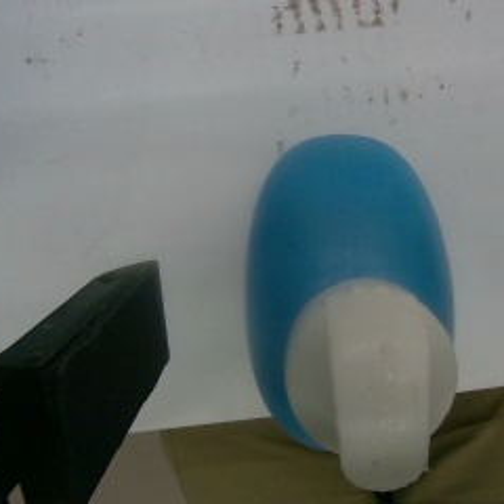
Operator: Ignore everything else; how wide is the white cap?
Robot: 33 mm
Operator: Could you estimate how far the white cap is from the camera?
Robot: 79 mm
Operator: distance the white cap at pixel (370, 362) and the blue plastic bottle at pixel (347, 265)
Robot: 25 mm
